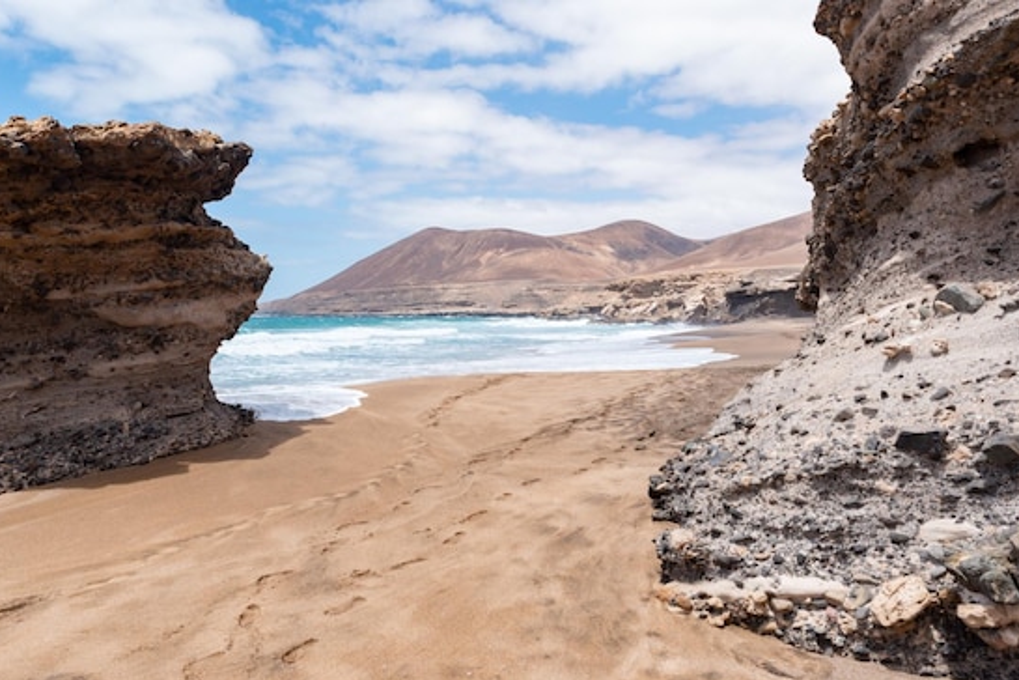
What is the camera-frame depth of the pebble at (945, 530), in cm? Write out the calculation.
Edge pixels: (918, 531), (980, 531)
True span parallel to the image plane ≈ 24.7 cm
Apparent span = 980 − 918 = 62 px
Focal length ≈ 640 px
Depth = focal length × true span ÷ apparent span = 640 × 24.7 ÷ 62 = 255.0 cm
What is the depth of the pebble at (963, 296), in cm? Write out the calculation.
Edge pixels: (941, 287), (981, 308)
True span parallel to the image plane ≈ 25.0 cm
Apparent span = √((981 − 941)² + (308 − 287)²) = 45 px
Depth = focal length × true span ÷ apparent span = 640 × 25.0 ÷ 45 = 355.6 cm
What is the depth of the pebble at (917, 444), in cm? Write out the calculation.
Edge pixels: (894, 444), (947, 444)
True span parallel to the image plane ≈ 23.5 cm
Apparent span = 947 − 894 = 53 px
Depth = focal length × true span ÷ apparent span = 640 × 23.5 ÷ 53 = 283.8 cm
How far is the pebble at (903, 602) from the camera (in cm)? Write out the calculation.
Edge pixels: (872, 619), (926, 582)
True span parallel to the image plane ≈ 24.9 cm
Apparent span = √((926 − 872)² + (619 − 582)²) = 65 px
Depth = focal length × true span ÷ apparent span = 640 × 24.9 ÷ 65 = 245.2 cm
